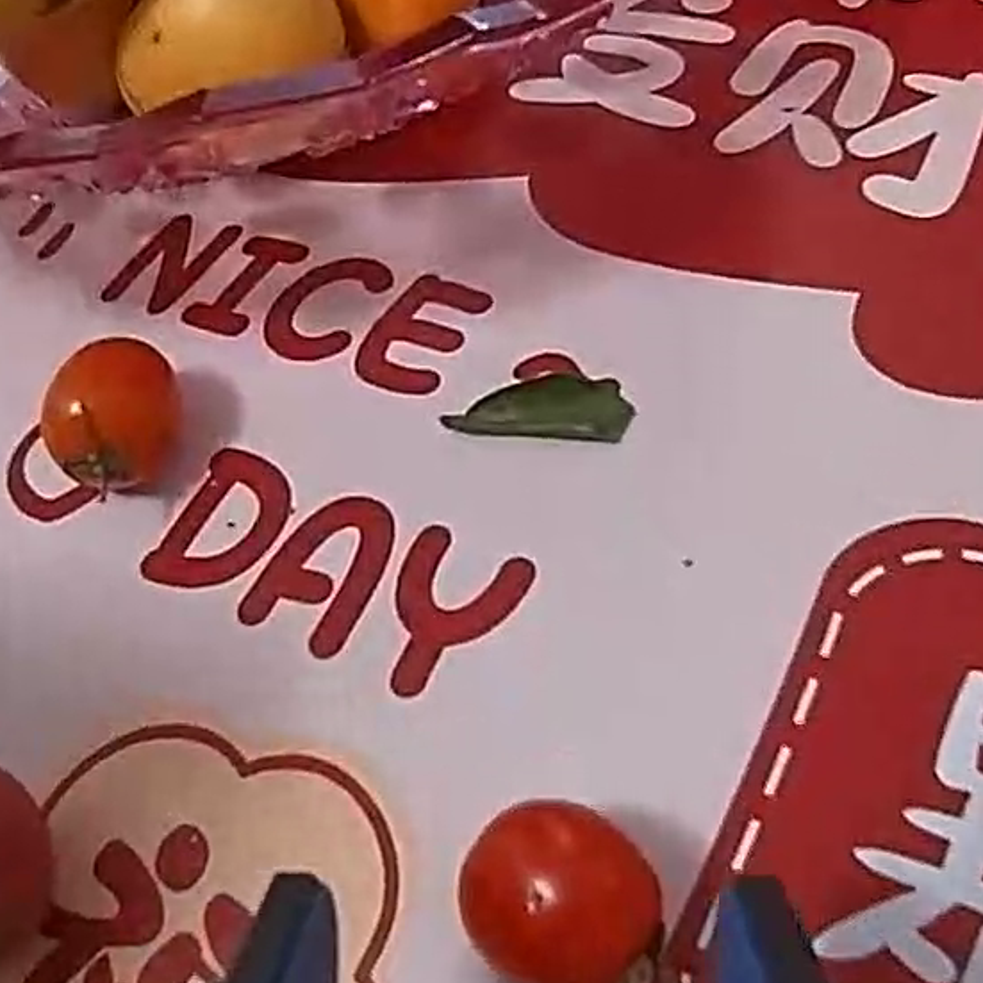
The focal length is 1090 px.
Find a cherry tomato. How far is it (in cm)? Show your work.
Location: (564, 907)
Opposite edges: (480, 835), (636, 963)
Size in the image = sqrt((636 - 480)^2 + (963 - 835)^2) = 202 px
True size ≈ 2.8 cm
Distance from the camera = focal length * true size / size in the image = 1090 * 2.8 / 202 = 15.1 cm
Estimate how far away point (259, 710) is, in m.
0.182
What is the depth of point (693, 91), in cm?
25.8
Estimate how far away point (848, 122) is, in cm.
24.9
